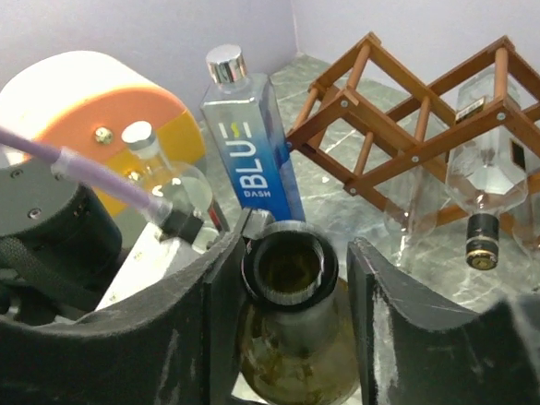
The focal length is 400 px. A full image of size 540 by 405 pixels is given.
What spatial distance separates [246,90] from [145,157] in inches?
6.02

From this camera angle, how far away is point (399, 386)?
67 millimetres

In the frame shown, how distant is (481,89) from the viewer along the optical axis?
475 millimetres

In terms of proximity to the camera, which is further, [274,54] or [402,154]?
[274,54]

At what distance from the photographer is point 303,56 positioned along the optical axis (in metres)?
0.93

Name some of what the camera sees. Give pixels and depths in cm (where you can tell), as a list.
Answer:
- wine rack [500,78]: 38.5 cm
- clear bottle [486,173]

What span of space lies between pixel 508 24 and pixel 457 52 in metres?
0.10

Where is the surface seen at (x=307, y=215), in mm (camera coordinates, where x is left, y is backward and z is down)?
(-60, -623, 20)

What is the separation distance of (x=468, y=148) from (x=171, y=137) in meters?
0.38

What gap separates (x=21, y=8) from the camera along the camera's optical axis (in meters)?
0.60

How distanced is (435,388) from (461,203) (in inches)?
15.63

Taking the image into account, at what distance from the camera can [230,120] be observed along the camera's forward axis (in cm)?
38.5

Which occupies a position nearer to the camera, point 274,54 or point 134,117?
point 134,117

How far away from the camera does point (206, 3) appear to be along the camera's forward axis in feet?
2.51

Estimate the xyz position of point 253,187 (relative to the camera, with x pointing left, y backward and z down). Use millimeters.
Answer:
(17, -452, -17)

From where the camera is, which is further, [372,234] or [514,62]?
[372,234]

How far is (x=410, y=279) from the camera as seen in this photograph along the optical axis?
95mm

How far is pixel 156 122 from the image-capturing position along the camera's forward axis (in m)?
0.54
